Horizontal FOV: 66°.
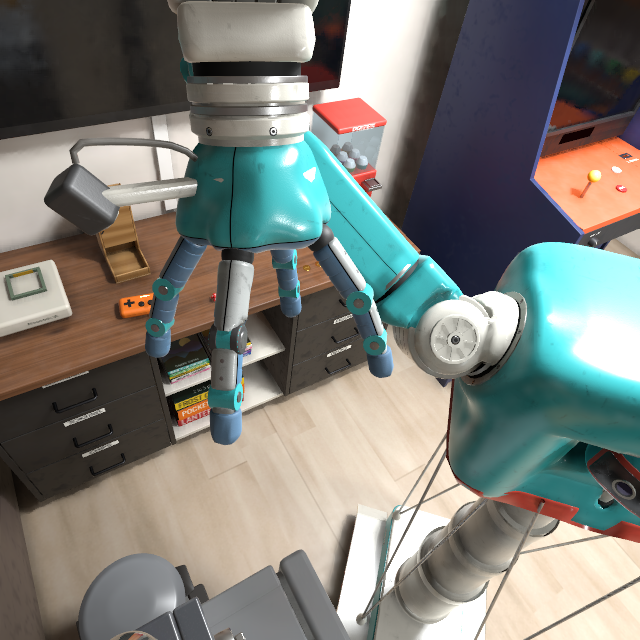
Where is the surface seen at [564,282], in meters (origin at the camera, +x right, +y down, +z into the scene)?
(0.276, -0.042, 0.554)

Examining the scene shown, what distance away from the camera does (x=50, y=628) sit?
145.0 centimetres

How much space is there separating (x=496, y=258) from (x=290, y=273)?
4.797 ft

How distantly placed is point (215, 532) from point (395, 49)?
68.47 inches

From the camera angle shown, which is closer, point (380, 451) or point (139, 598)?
point (139, 598)

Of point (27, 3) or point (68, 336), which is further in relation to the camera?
point (68, 336)

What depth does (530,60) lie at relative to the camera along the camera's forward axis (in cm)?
132.5

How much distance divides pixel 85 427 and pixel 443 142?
147.4 cm

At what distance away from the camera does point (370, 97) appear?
1.723 meters

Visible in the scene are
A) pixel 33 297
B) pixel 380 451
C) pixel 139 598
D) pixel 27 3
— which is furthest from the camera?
pixel 380 451

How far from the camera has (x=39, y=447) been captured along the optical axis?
1.392 m

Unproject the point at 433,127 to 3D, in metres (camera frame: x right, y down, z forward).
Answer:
(0.397, -0.674, 1.715)

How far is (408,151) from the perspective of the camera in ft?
6.629

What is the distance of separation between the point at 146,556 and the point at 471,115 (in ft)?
5.231

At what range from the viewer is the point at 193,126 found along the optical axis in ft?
0.779

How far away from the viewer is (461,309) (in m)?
0.531

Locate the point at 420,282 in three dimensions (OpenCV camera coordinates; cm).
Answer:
(10.8, -4.0, 52.5)

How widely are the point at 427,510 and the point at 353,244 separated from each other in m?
1.554

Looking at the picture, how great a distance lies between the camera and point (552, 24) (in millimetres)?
1243

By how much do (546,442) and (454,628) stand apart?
43.13 inches

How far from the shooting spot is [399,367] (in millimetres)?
2220

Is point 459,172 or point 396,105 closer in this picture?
point 459,172

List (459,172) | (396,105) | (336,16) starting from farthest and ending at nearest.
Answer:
1. (396,105)
2. (459,172)
3. (336,16)
